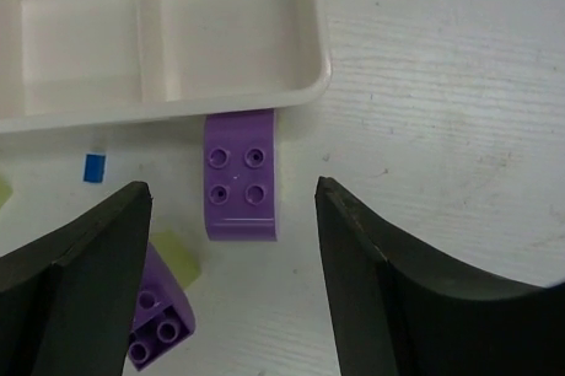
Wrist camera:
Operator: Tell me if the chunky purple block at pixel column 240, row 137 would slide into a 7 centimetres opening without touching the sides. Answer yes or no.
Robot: Yes.
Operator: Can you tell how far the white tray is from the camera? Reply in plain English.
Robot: 28 centimetres or so.
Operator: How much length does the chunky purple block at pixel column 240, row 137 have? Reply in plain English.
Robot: About 6 centimetres, I think.
